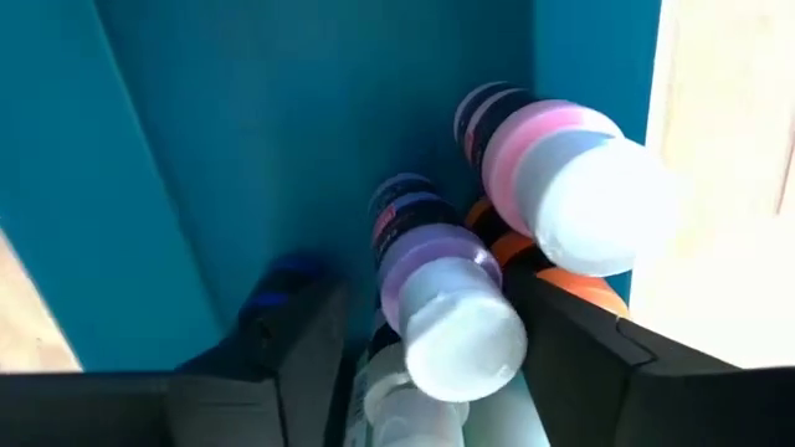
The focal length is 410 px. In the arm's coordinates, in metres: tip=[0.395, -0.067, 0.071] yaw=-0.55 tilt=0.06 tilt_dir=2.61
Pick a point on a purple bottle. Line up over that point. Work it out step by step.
Purple bottle: pixel (437, 288)
Going straight down, the gripper lands at: (434, 289)
Error right in the image ≈ -0.001 m
Error up in the image ≈ 0.015 m
Image right, in the arm's axes = (cos(yaw), sin(yaw)) = (cos(-0.55), sin(-0.55)) = (0.853, -0.523)
Image up, in the arm's axes = (-sin(yaw), cos(yaw)) = (0.523, 0.853)
Move = error right × image right + error up × image up = -0.001 × (0.853, -0.523) + 0.015 × (0.523, 0.853) = (0.007, 0.013) m
New position = tip + move = (0.395, -0.067) + (0.007, 0.013) = (0.402, -0.054) m
Distance to move = √(0.007² + 0.013²) = 0.015 m
Lined up before the move (within 0.02 m)? 0.015 < 0.02, so yes
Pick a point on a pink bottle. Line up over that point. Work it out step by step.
Pink bottle: pixel (545, 157)
Going straight down, the gripper lands at: (434, 289)
Error right in the image ≈ 0.021 m
Error up in the image ≈ 0.039 m
Image right, in the arm's axes = (cos(yaw), sin(yaw)) = (cos(-0.55), sin(-0.55)) = (0.853, -0.523)
Image up, in the arm's axes = (-sin(yaw), cos(yaw)) = (0.523, 0.853)
Move = error right × image right + error up × image up = 0.021 × (0.853, -0.523) + 0.039 × (0.523, 0.853) = (0.038, 0.022) m
New position = tip + move = (0.395, -0.067) + (0.038, 0.022) = (0.433, -0.045) m
Distance to move = √(0.038² + 0.022²) = 0.044 m
Lined up before the move (within 0.02 m)? 0.044 ≥ 0.02, so no
